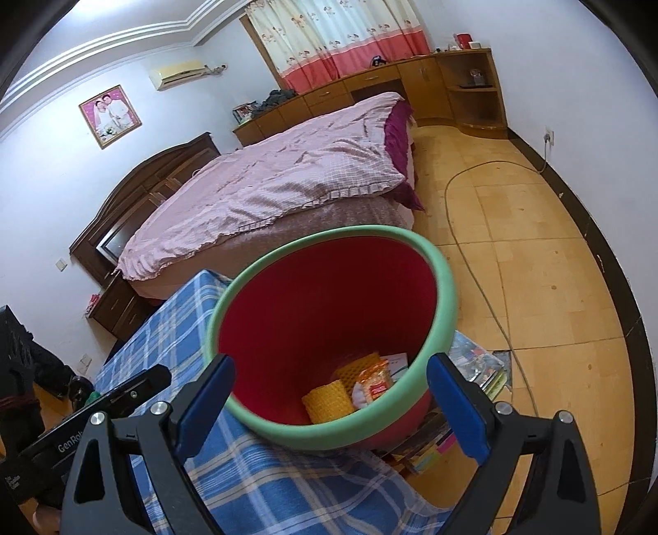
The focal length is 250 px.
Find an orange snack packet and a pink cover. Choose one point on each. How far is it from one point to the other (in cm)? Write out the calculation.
Orange snack packet: pixel (375, 380), depth ~ 33.0 cm
Pink cover: pixel (334, 157), depth ~ 65.3 cm
Difference in the image plane ~ 50.0 cm
Depth difference = 65.3 - 33.0 = 32.3 cm
Straight-line distance = sqrt(difference in the image plane**2 + depth difference**2) = sqrt(50.0**2 + 32.3**2) = 59.5 cm
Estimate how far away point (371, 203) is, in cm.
61.6
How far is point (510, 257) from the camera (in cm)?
80.6
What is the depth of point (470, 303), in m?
0.772
